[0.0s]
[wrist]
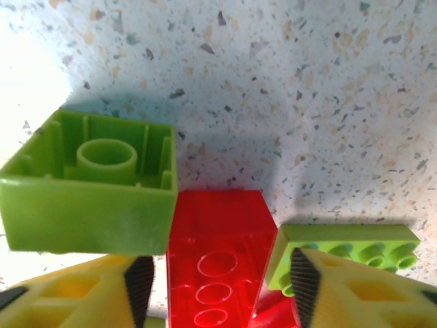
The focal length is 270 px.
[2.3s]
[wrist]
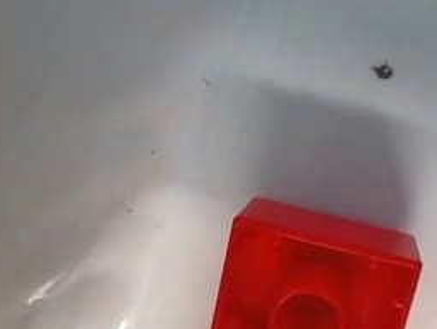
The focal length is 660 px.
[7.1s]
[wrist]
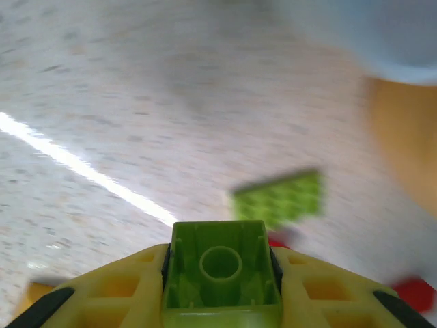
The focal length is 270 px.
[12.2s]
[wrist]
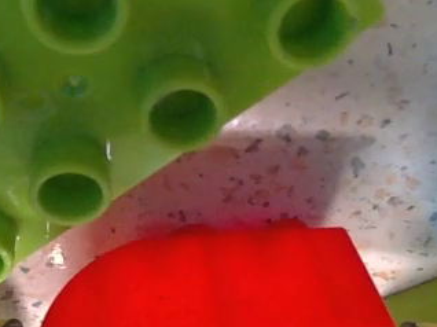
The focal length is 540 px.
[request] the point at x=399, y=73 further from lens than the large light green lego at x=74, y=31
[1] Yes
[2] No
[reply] 1
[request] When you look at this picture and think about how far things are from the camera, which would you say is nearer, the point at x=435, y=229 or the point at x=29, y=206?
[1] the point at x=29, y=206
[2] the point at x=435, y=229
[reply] 1
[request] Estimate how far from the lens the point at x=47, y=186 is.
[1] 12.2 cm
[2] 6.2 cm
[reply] 2
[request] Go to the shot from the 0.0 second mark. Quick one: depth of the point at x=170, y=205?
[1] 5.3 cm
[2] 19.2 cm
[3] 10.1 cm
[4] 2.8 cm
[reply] 1
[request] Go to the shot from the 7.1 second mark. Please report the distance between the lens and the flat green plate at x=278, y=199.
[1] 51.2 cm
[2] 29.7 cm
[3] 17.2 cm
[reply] 3
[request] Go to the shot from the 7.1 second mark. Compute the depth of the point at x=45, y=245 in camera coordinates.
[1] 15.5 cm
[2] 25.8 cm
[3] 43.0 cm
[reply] 1
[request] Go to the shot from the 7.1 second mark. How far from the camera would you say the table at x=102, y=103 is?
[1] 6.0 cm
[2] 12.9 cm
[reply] 2
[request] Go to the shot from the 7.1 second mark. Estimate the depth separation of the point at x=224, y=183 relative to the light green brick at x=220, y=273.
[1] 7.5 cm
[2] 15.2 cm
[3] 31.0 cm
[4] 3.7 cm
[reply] 1
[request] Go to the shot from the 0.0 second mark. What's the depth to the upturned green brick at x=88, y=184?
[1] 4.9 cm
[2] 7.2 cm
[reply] 1
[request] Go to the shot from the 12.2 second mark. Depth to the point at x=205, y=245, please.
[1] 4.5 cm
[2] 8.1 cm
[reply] 2
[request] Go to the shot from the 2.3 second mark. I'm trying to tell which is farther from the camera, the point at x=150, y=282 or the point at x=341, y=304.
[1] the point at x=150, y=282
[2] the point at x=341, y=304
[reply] 1
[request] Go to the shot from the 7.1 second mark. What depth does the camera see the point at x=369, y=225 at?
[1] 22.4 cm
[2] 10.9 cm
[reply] 1
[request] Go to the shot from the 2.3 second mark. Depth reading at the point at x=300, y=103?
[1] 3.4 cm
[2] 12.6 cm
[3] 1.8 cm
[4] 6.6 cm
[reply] 2
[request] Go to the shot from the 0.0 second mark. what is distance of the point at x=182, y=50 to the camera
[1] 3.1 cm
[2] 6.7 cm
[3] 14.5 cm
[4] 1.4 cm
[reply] 2
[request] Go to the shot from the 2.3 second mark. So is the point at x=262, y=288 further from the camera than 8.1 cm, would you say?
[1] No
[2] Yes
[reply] 2
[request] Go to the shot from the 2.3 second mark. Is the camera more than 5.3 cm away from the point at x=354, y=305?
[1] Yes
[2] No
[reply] 1
